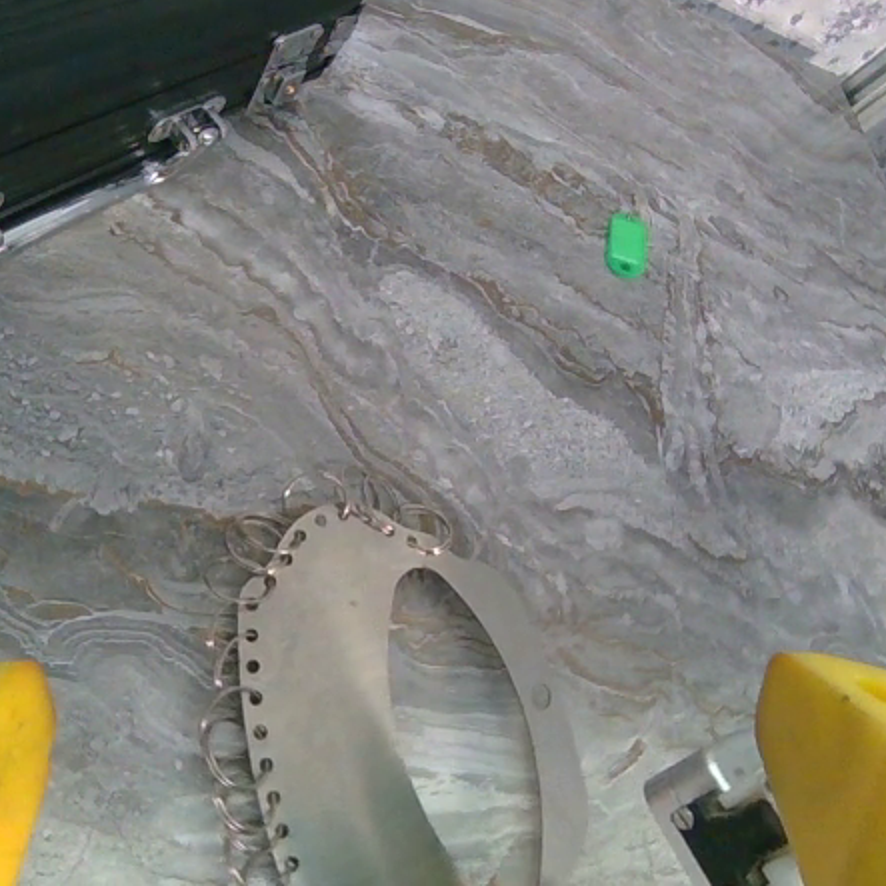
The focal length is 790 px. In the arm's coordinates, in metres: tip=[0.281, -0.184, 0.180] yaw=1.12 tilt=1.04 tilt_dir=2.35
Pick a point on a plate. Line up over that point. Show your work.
Plate: pixel (341, 707)
Going straight down, the gripper lands at: (108, 777)
Gap right in the image: about 0.071 m
Gap up in the image: about 0.024 m
Image right, in the arm's axes = (cos(yaw), sin(yaw)) = (cos(1.12), sin(1.12)) = (0.436, 0.900)
Image up, in the arm's axes = (-sin(yaw), cos(yaw)) = (-0.900, 0.436)
Move = gap right * image right + gap up * image up = 0.071 * (0.436, 0.900) + 0.024 * (-0.900, 0.436) = (0.009, 0.074) m
New position = tip + move = (0.281, -0.184) + (0.009, 0.074) = (0.290, -0.110) m
Distance to move = sqrt(0.009^2 + 0.074^2) = 0.075 m
Lined up already (within 0.02 m)? 0.075 >= 0.02, so no
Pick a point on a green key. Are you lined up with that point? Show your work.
Green key: pixel (625, 245)
Going straight down, the gripper lands at: (108, 777)
Gap right in the image: about 0.229 m
Gap up in the image: about 0.275 m
Image right, in the arm's axes = (cos(yaw), sin(yaw)) = (cos(1.12), sin(1.12)) = (0.436, 0.900)
Image up, in the arm's axes = (-sin(yaw), cos(yaw)) = (-0.900, 0.436)
Move = gap right * image right + gap up * image up = 0.229 * (0.436, 0.900) + 0.275 * (-0.900, 0.436) = (-0.148, 0.326) m
New position = tip + move = (0.281, -0.184) + (-0.148, 0.326) = (0.133, 0.142) m
Distance to move = sqrt((-0.148)^2 + 0.326^2) = 0.358 m
Lined up (within 0.02 m)? 0.358 >= 0.02, so no
